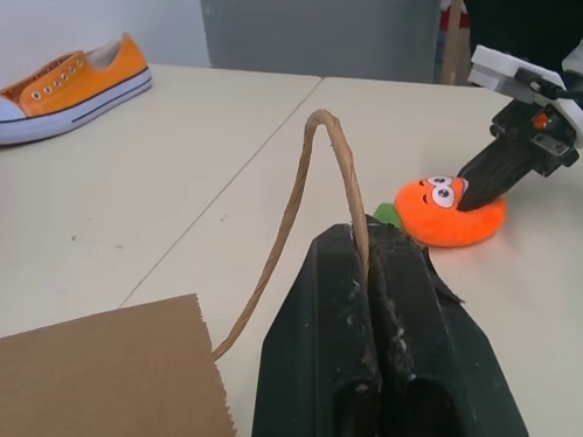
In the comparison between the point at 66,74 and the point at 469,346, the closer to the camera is the point at 469,346.
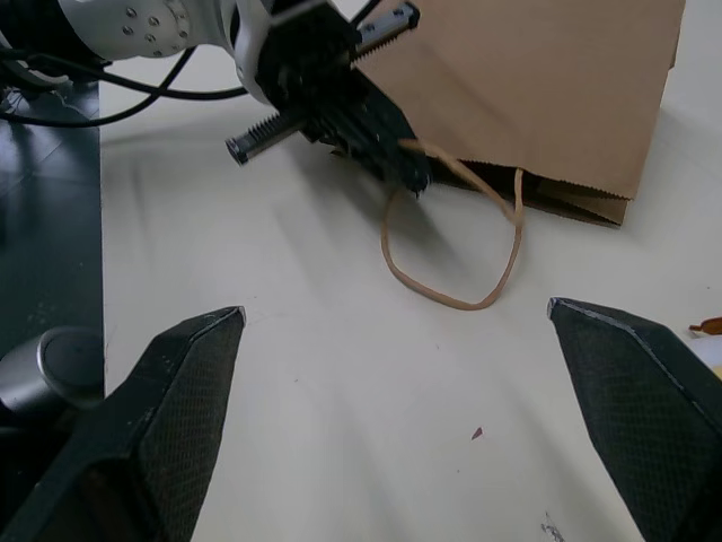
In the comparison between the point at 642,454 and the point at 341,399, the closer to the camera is the point at 642,454.
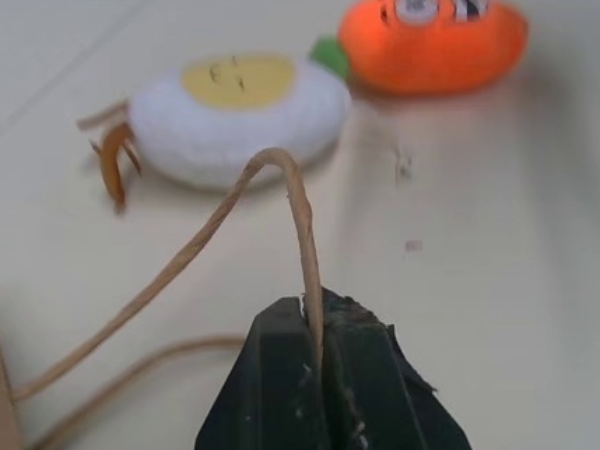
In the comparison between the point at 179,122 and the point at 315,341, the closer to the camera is the point at 315,341.
